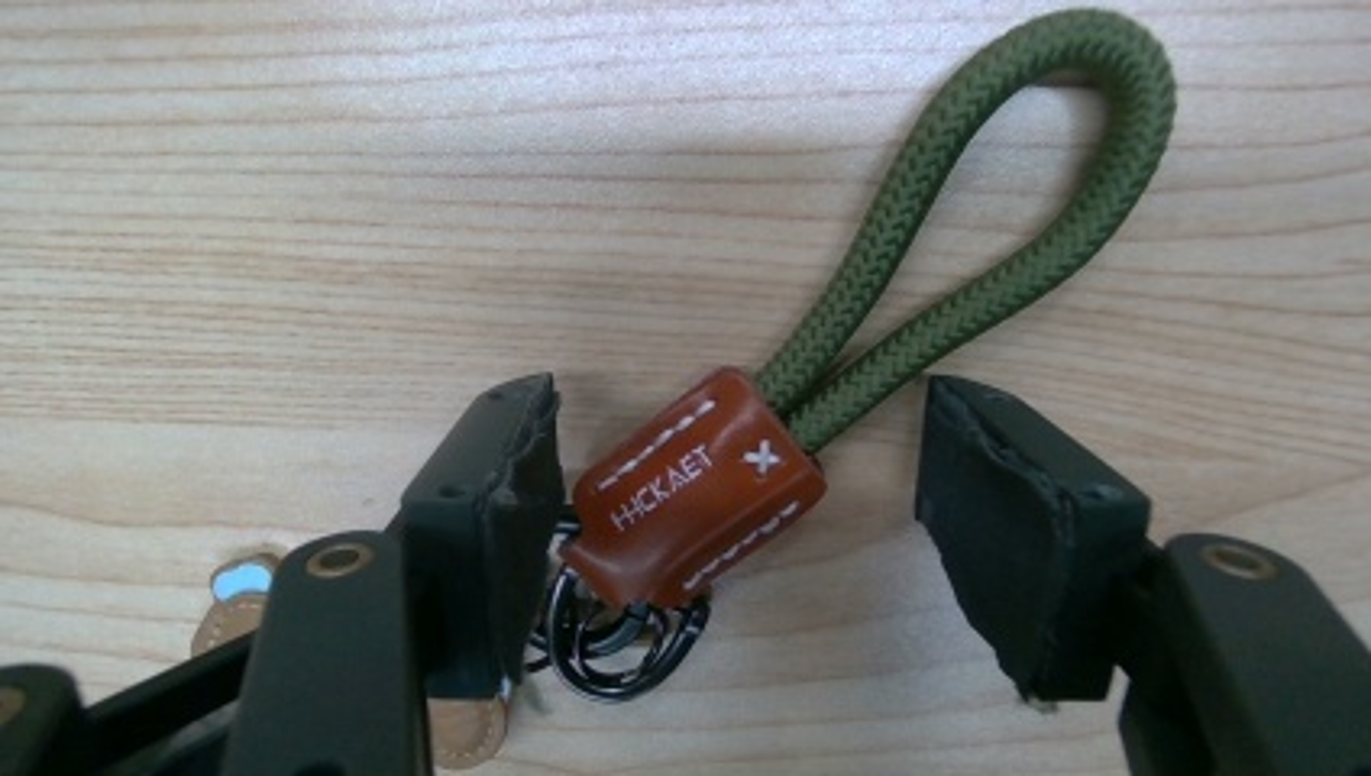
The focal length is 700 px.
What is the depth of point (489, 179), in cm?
10.2
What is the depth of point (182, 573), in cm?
12.5
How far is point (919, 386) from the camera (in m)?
0.11
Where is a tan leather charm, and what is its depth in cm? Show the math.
Location: (712, 480)
Edges: (584, 578), (780, 424)
Size in the image = sqrt((780 - 584)**2 + (578 - 424)**2) = 249 px
Physical size ~ 3.3 cm
Depth = focal length * physical size / size in the image = 700 * 3.3 / 249 = 9.3 cm
